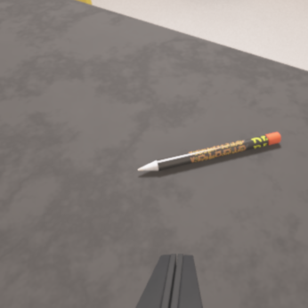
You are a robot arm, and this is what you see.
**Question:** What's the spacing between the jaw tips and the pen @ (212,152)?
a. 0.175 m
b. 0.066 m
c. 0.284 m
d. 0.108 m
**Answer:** a

